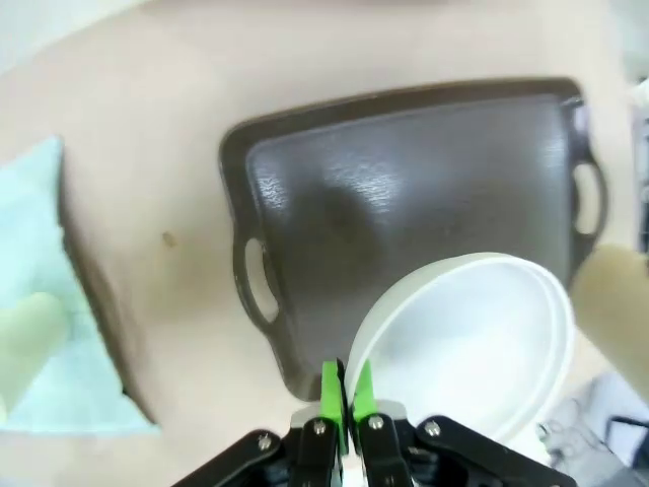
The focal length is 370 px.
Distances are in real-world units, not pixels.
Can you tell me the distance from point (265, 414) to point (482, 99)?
1.398 ft

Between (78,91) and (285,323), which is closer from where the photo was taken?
(78,91)

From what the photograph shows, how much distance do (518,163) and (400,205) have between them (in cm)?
15.2

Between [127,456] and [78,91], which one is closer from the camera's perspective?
[78,91]

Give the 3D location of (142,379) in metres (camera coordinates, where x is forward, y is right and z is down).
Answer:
(0.358, -0.196, 0.142)

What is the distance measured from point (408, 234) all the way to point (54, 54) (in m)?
0.398

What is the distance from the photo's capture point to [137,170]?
11.86 inches

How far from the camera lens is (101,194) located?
0.298 m

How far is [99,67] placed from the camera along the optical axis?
26.4 cm

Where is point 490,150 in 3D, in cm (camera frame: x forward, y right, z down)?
(35.1, 18.1, -10.6)

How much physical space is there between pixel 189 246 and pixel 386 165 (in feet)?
0.661

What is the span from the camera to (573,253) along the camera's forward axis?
0.409 m

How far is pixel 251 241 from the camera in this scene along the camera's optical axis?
1.116 ft

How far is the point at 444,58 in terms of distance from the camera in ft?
1.087

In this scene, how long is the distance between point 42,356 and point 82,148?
19.7cm

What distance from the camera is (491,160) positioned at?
35.5 cm

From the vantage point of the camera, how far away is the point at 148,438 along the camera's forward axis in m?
0.381

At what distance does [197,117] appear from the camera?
0.300 m

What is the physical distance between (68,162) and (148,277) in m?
0.137

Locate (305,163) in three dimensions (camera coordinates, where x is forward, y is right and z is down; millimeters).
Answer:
(330, -12, -80)

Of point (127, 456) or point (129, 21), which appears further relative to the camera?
point (127, 456)
